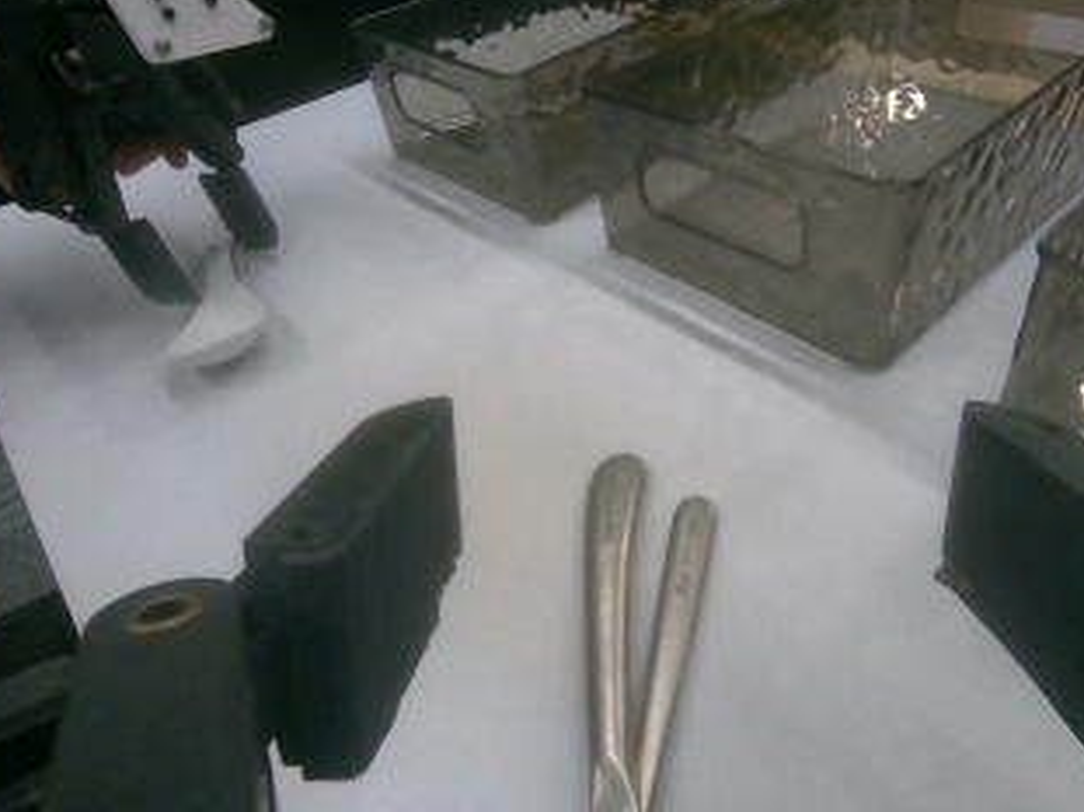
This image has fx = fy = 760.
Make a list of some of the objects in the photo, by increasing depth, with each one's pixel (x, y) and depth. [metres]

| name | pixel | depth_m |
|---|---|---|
| silver metal utensil | [691, 541] | 0.230 |
| silver metal utensil | [611, 507] | 0.241 |

